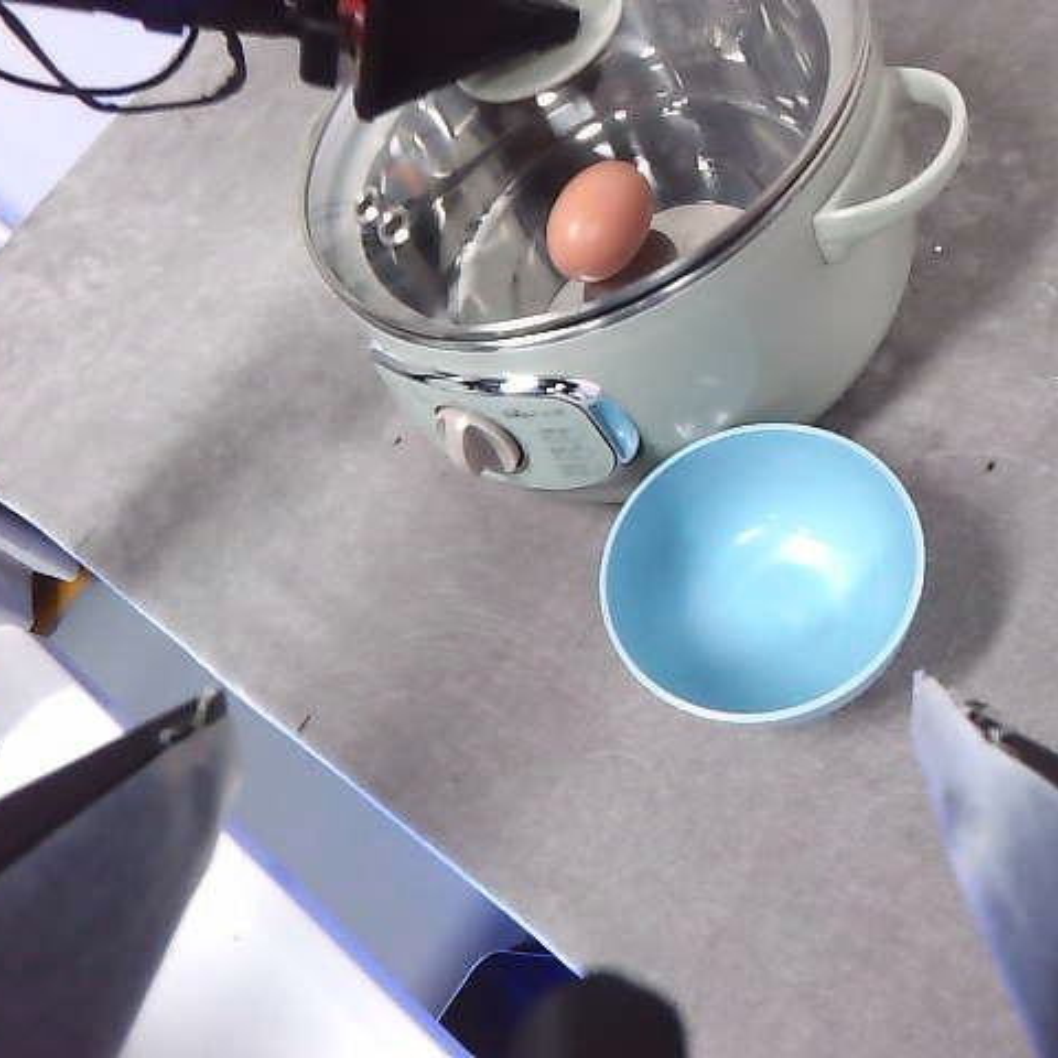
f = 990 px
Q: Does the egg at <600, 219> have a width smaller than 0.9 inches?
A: nope
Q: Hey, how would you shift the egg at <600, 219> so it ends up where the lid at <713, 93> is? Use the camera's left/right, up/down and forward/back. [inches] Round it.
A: right 2, up 2, forward 1
